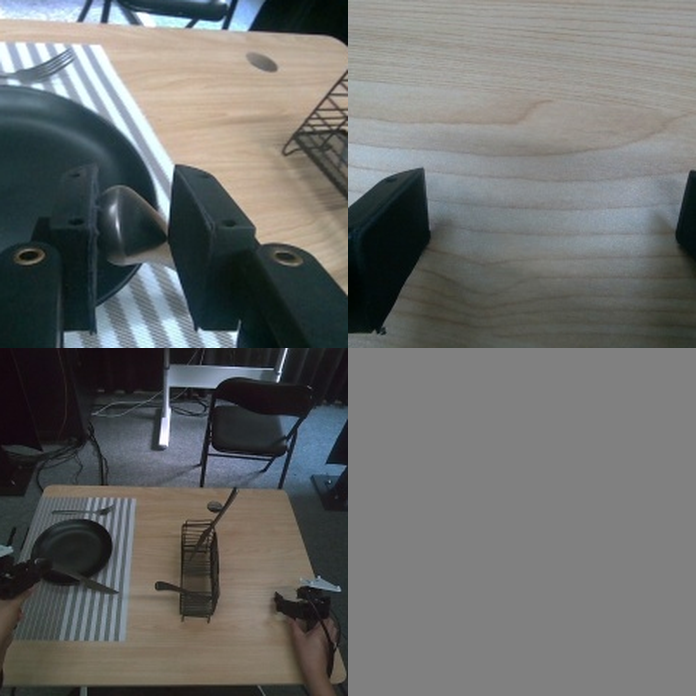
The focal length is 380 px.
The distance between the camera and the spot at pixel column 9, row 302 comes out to 5.5cm.
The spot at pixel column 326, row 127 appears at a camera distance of 51.3cm.
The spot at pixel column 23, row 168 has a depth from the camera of 28.3cm.
